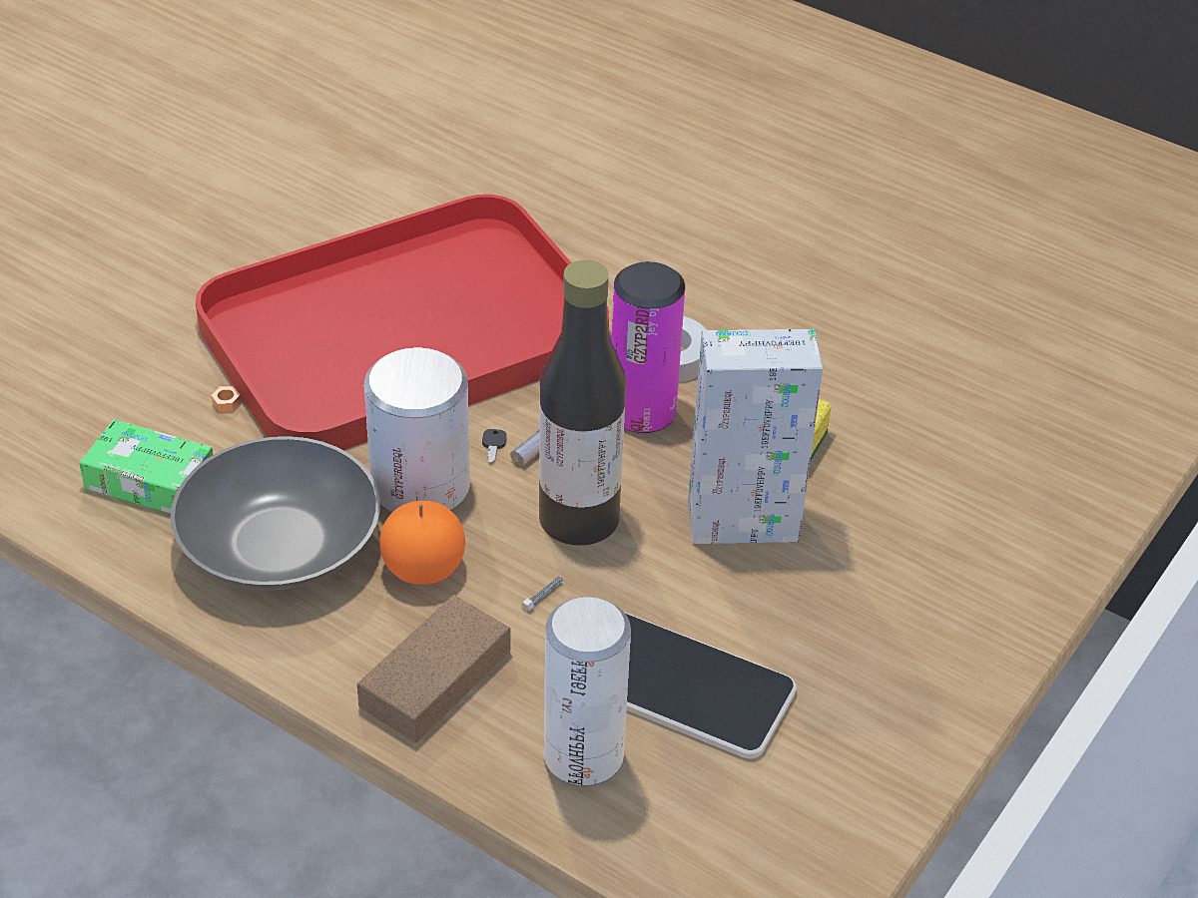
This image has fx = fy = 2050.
Point (414, 684) is how far from the camera? No need to be exact. Say it as you would aloud.

One hundred thirty-seven centimetres

Under 50 centimetres from the camera, point (1085, 696)? True or false?

False

Estimate the extra distance from the camera to point (1042, 260) compared with the can at (418, 428). No need to be exact. Say it as you would aloud.

Thirty-one centimetres

